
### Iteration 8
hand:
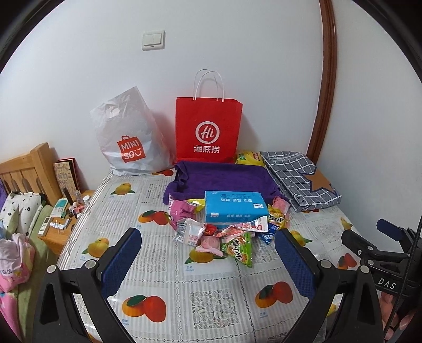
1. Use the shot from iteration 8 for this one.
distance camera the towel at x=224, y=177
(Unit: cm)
approx. 59.3 centimeters
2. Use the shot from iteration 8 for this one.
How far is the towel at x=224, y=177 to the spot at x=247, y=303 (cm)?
approx. 43.4 centimeters

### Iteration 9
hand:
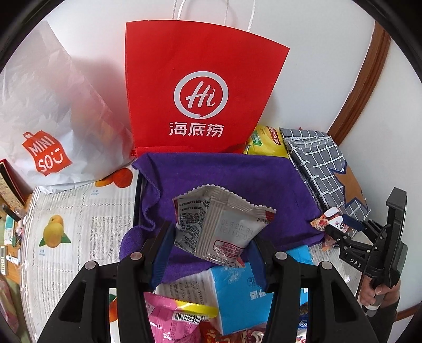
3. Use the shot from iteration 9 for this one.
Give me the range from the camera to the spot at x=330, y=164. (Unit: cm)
approx. 39.5 centimeters
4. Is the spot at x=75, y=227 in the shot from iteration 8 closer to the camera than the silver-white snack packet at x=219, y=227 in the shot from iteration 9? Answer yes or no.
no
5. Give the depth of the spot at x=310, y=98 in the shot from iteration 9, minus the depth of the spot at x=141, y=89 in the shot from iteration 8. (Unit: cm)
-15.2 centimeters
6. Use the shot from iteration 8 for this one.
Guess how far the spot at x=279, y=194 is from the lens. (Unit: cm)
approx. 46.8 centimeters
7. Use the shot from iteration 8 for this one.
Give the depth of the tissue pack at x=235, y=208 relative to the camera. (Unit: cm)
approx. 37.5 centimeters
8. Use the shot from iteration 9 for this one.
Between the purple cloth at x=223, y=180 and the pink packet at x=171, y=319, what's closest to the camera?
the pink packet
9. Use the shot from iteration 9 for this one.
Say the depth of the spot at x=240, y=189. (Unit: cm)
approx. 31.3 centimeters
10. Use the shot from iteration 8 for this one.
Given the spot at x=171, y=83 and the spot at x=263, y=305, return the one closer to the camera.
the spot at x=263, y=305
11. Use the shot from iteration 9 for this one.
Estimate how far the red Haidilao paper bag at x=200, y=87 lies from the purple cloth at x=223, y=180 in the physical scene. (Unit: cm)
approx. 17.9 centimeters
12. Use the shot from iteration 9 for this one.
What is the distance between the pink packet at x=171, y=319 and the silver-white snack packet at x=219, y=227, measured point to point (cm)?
approx. 12.3 centimeters
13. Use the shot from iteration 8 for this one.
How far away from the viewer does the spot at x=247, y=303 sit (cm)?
approx. 23.3 centimeters
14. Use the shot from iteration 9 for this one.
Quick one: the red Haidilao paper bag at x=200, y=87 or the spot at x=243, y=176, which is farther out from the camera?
the spot at x=243, y=176
